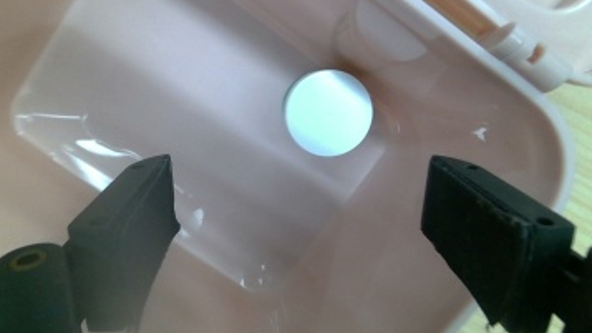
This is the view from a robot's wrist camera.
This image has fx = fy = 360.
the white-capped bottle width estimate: 4 cm
